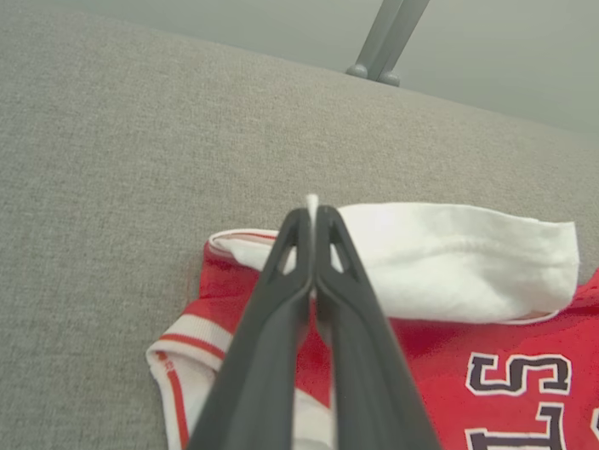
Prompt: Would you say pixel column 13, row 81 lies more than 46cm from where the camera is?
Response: No.

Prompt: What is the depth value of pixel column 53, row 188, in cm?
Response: 20.9cm.

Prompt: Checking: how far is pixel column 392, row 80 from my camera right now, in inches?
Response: 29.1in.

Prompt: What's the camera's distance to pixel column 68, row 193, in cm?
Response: 20.9cm.

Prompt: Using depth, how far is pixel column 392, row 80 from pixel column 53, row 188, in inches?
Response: 25.8in.

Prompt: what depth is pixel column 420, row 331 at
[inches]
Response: 8.7in.

